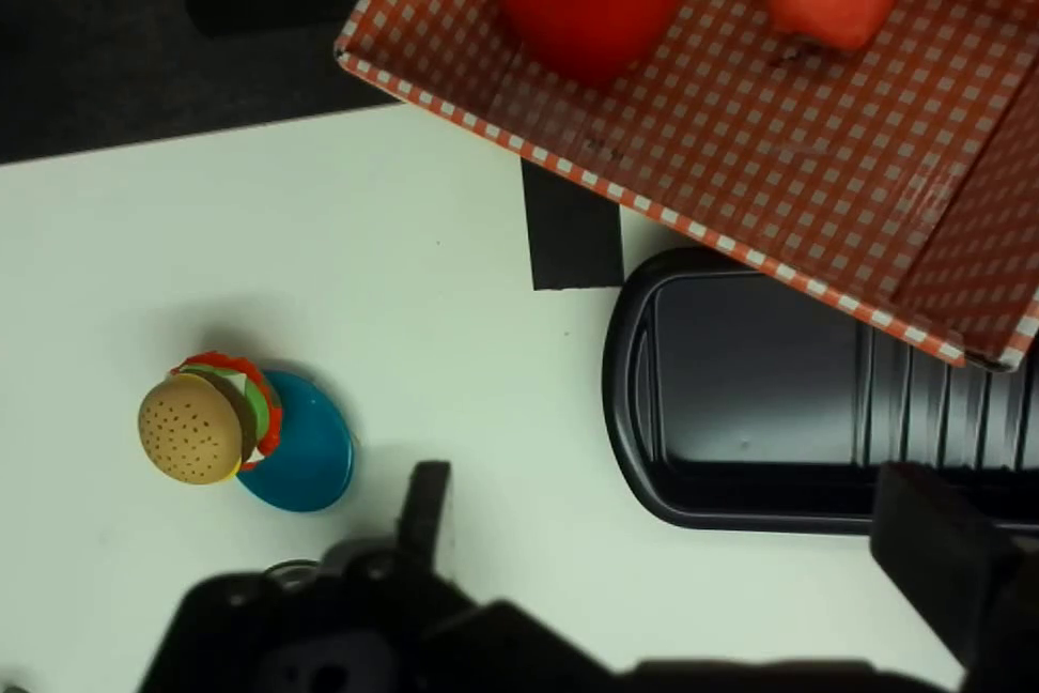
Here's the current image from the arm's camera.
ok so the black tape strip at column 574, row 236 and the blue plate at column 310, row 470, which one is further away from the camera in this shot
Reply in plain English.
I'd go with the blue plate.
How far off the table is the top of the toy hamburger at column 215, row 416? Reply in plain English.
It reaches 7.1 centimetres.
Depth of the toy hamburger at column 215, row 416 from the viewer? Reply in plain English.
That's 43.9 centimetres.
